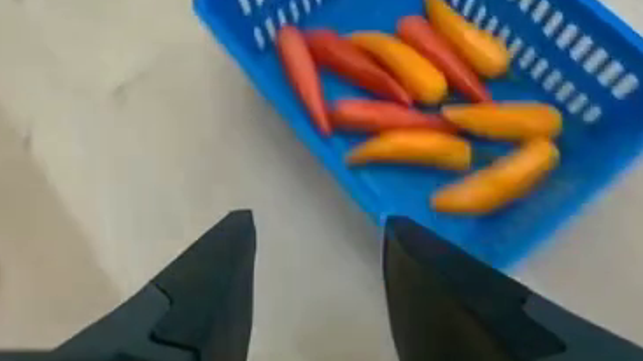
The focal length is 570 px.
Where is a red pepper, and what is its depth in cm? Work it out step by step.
Location: (335, 53)
Edges: (307, 37), (411, 99)
Size in the image = √((411 − 307)² + (99 − 37)²) = 121 px
Real size ≈ 5.4 cm
Depth = focal length × real size ÷ size in the image = 570 × 5.4 ÷ 121 = 25.4 cm
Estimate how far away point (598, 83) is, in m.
0.220
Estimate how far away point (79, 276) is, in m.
0.253
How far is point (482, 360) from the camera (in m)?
0.069
